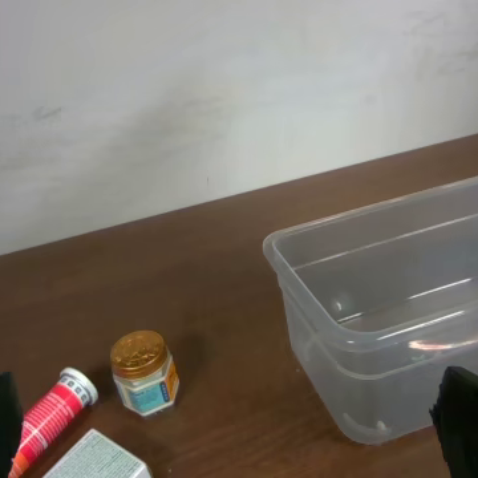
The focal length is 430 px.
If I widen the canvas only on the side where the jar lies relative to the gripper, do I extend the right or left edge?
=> Left
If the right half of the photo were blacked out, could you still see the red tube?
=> Yes
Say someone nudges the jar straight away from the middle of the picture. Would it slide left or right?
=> Left
